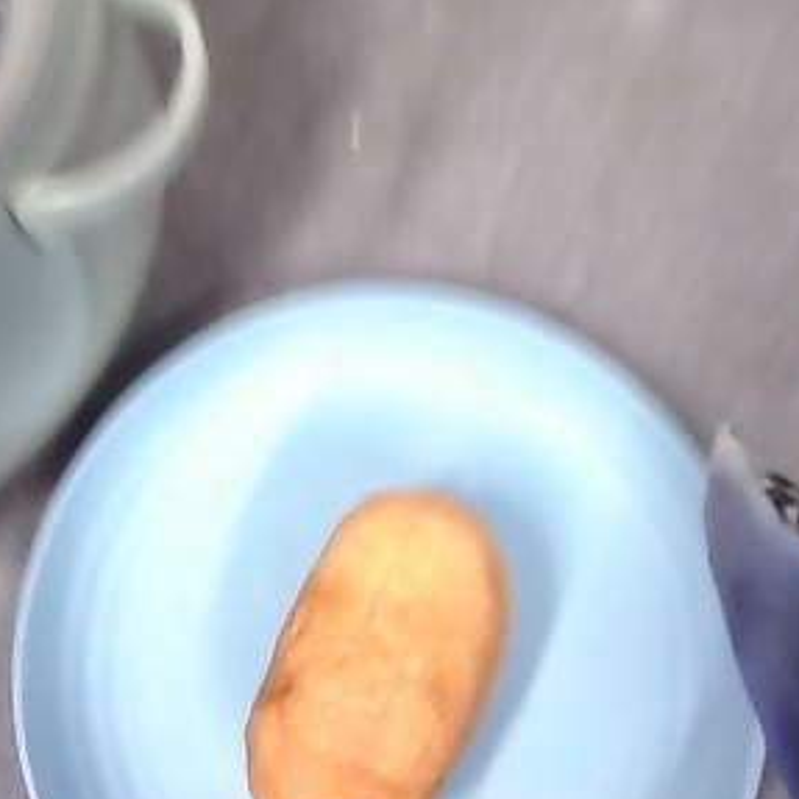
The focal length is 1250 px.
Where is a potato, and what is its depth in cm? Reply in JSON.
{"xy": [382, 658], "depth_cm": 29.9}
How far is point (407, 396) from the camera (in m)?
0.38
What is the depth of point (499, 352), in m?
0.37
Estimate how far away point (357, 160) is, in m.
0.43
